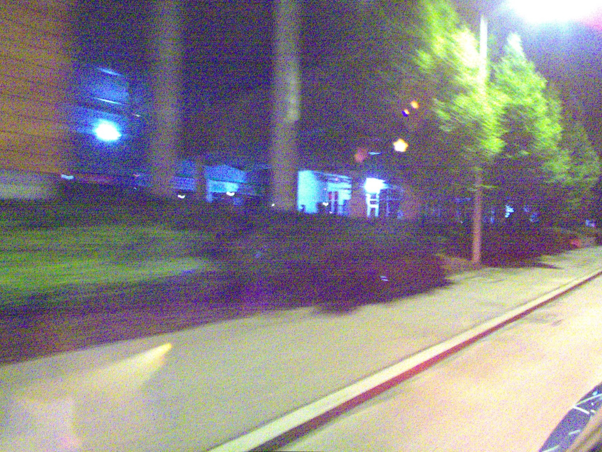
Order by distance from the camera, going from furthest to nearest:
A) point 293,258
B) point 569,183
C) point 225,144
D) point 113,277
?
point 225,144 → point 569,183 → point 293,258 → point 113,277

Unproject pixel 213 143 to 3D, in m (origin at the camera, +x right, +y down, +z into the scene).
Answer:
(-5.74, -5.17, 24.06)

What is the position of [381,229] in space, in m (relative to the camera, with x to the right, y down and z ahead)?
(2.24, 0.11, 10.53)

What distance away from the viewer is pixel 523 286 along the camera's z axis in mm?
8726

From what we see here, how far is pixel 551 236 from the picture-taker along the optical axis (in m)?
19.9

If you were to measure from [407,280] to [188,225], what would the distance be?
4983mm

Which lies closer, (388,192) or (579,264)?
(388,192)

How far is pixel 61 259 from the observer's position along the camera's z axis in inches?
190

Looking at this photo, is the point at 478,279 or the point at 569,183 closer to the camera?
the point at 478,279

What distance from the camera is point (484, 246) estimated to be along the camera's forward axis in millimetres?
13865

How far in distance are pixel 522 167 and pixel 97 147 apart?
34.0 metres

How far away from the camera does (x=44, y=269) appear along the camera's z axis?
4607 millimetres

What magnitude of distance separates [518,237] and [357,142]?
11.0 metres

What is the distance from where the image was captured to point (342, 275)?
7.65 metres

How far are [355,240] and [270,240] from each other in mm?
2391

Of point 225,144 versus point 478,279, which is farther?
point 225,144

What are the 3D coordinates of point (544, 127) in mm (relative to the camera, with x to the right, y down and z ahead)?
(7662, -2979, 12093)

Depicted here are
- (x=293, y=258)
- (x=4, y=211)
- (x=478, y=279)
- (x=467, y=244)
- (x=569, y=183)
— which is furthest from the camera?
(x=569, y=183)

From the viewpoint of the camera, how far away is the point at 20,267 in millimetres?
4191

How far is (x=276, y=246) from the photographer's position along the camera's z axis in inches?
287

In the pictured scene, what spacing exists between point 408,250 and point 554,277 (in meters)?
3.70

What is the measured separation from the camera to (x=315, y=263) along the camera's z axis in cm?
748

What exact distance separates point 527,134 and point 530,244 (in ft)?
23.6
